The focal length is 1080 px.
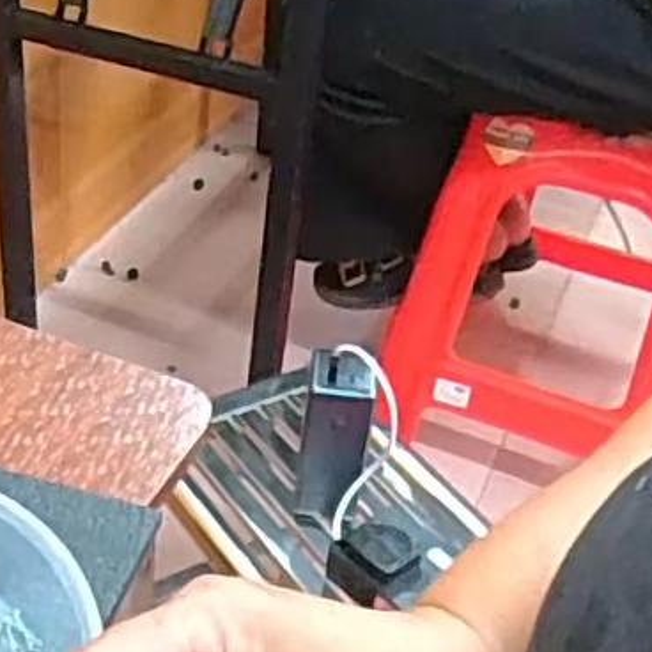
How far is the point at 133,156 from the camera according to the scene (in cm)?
216.6

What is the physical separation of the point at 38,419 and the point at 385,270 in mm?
854

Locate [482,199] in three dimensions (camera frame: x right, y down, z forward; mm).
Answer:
(174, -143, 1259)

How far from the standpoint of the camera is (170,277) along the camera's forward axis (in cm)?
168.9

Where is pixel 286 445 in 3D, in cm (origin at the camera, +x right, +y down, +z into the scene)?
(-3.6, 10.4, 94.1)

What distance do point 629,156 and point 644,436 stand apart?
3.004 feet

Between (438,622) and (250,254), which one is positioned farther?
(250,254)

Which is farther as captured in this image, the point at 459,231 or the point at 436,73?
the point at 459,231

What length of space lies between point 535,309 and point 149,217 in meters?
0.676

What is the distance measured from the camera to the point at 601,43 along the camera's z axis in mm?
1074

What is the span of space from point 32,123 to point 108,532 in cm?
173.8

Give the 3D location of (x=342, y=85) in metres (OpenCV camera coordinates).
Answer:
(0.015, -0.251, 1.146)

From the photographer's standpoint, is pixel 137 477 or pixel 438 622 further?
pixel 137 477

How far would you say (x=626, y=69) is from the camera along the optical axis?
108.1 centimetres

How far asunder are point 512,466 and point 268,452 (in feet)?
1.801

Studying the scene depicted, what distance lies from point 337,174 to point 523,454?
0.442 meters

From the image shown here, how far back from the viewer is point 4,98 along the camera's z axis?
58.26 inches

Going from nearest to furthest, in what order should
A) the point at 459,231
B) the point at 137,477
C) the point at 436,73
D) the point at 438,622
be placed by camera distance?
the point at 438,622, the point at 137,477, the point at 436,73, the point at 459,231

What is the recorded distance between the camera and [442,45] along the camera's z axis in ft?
3.545

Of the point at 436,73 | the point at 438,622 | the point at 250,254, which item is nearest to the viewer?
the point at 438,622

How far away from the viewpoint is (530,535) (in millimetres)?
317

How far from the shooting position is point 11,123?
1.505m

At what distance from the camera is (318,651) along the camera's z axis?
26.6 centimetres
